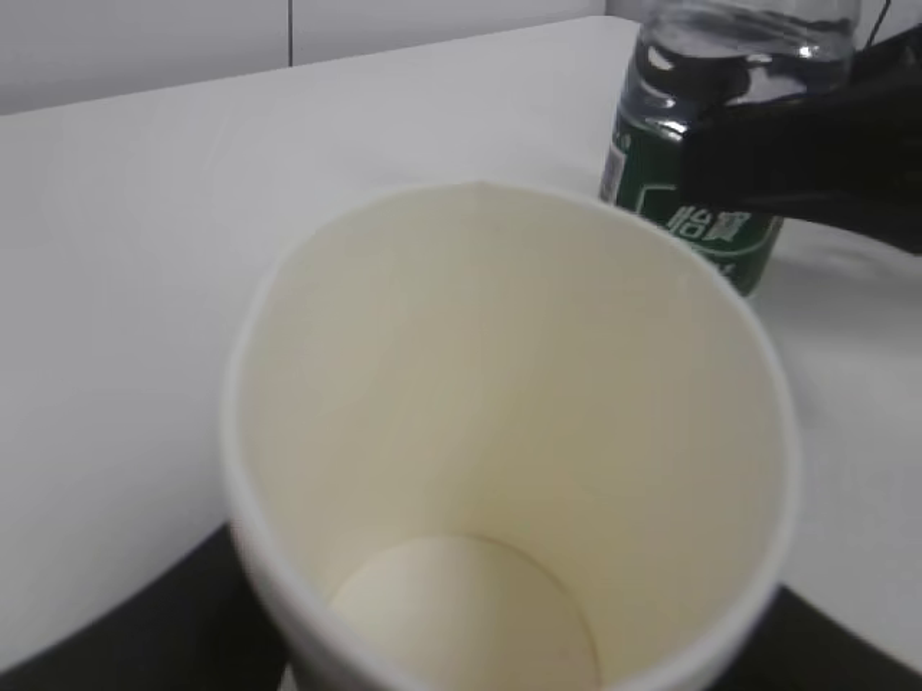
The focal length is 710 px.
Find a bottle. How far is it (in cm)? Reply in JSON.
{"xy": [706, 53], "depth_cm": 22.2}
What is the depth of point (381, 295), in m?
0.114
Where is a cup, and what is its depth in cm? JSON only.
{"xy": [510, 435], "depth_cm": 14.2}
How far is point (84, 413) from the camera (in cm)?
19.1
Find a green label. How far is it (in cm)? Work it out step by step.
Pixel: (641, 166)
Edge pixels: (610, 152), (766, 258)
Span in the image = sqrt((766 - 610)^2 + (258 - 152)^2) = 189 px
True span ≈ 6.5 cm
Depth = focal length * true span / span in the image = 710 * 6.5 / 189 = 24.4 cm
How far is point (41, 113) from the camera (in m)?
0.335
